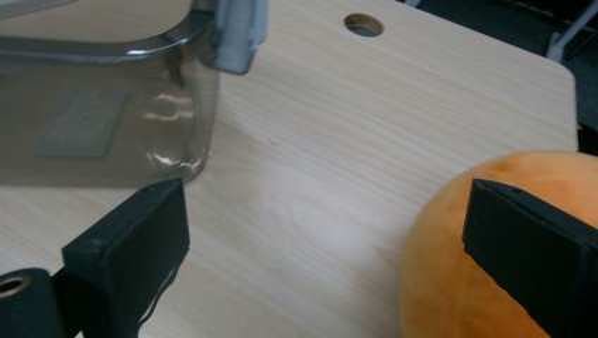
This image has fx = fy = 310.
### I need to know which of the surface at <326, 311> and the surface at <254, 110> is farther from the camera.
surface at <254, 110>

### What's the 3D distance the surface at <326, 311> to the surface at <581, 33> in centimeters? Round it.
223

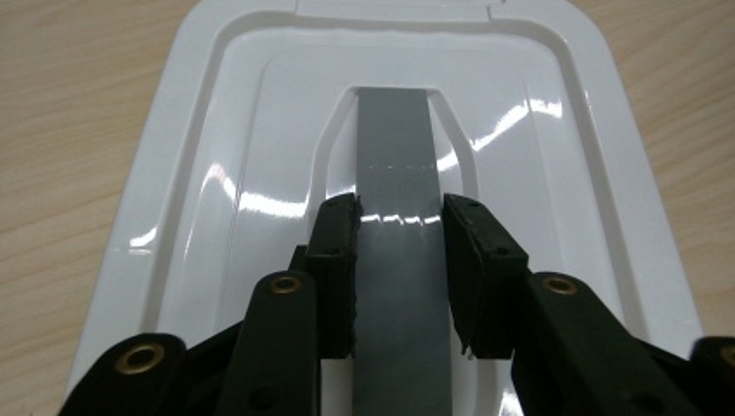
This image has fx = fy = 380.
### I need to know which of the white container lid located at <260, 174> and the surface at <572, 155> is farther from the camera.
surface at <572, 155>

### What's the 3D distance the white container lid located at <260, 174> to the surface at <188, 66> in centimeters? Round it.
8

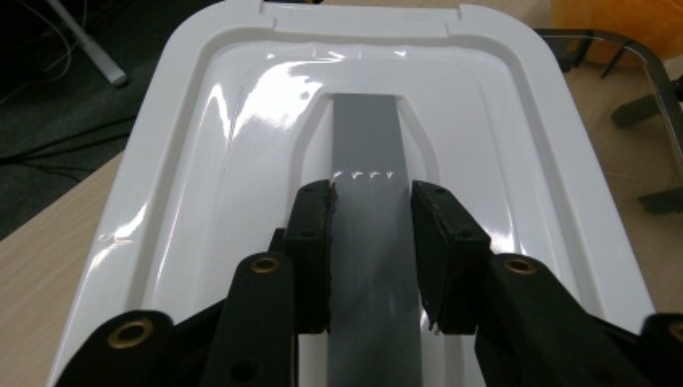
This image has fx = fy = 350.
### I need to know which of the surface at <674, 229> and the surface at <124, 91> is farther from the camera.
surface at <124, 91>

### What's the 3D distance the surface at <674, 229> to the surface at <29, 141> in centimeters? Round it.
186

